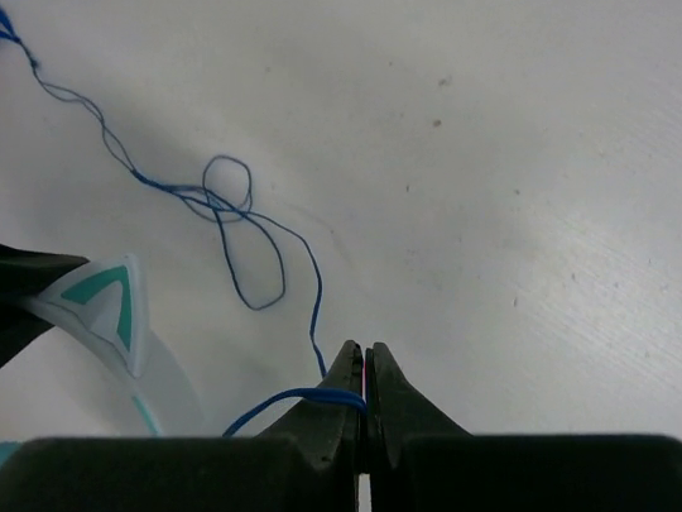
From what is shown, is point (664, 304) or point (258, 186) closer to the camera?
point (664, 304)

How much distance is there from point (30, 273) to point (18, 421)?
1.160 feet

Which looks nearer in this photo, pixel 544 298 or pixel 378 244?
pixel 544 298

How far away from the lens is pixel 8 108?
437 mm

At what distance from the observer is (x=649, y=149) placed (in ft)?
0.976

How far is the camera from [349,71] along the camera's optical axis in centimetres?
34.8

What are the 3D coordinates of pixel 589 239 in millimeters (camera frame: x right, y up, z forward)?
(161, 11, 313)

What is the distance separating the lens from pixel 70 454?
0.112 ft

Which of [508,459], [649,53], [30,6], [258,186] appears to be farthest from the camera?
[30,6]

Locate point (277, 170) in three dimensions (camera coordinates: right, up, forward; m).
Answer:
(-0.046, 0.063, 0.371)

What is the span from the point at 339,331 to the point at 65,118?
0.286 m

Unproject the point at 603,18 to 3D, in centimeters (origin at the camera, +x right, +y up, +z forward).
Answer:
(16.1, 14.6, 29.9)

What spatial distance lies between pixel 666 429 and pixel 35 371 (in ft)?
1.684

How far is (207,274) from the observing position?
39.7cm

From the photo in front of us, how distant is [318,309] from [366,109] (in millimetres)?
148

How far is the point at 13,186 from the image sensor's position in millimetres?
445

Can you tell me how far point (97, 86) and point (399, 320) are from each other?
30.2cm

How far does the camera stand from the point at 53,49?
0.418 m

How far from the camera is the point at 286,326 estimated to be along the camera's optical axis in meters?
0.382

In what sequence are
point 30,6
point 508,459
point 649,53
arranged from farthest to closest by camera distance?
point 30,6, point 649,53, point 508,459

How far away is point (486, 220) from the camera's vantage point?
331 millimetres

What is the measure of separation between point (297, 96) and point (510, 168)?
0.519ft

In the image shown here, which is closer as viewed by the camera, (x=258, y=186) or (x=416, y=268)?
(x=416, y=268)
